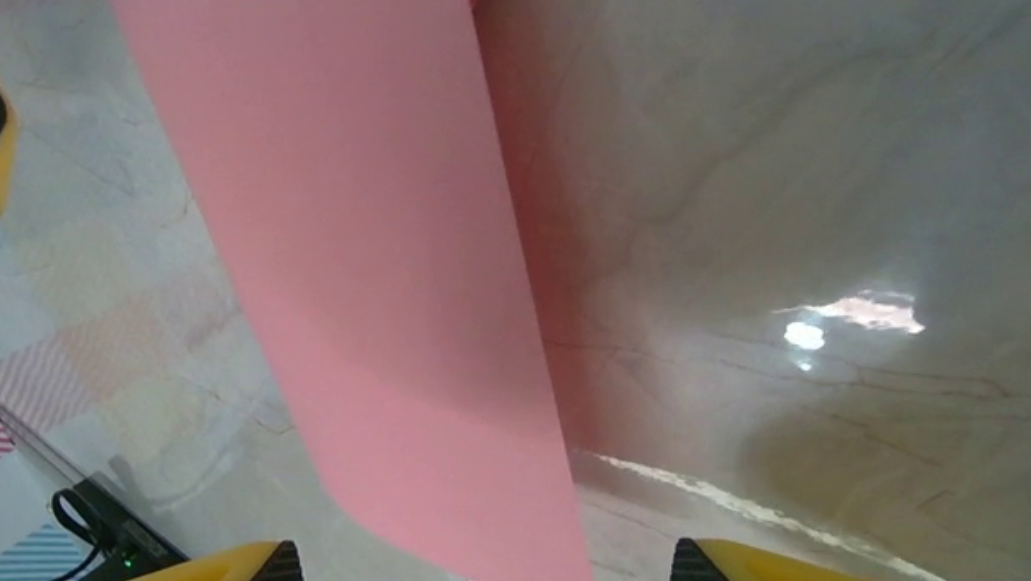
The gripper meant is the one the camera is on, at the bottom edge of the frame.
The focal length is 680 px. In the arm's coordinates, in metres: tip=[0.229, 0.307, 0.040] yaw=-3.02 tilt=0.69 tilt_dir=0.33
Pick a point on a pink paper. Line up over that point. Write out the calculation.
Pink paper: at (302, 38)
Going straight down, the gripper lands at: (596, 451)
Gap right in the image ≈ -0.057 m
Gap up in the image ≈ 0.059 m
Image right, in the arm's axes = (cos(yaw), sin(yaw)) = (cos(-3.02), sin(-3.02)) = (-0.993, -0.121)
Image up, in the arm's axes = (-sin(yaw), cos(yaw)) = (0.121, -0.993)
Move = gap right × image right + gap up × image up = -0.057 × (-0.993, -0.121) + 0.059 × (0.121, -0.993) = (0.064, -0.052) m
Goal = tip + move = (0.229, 0.307) + (0.064, -0.052) = (0.293, 0.255) m
Distance to move = √(0.064² + (-0.052)²) = 0.082 m
Lined up before moving (within 0.02 m)? 0.082 ≥ 0.02, so no
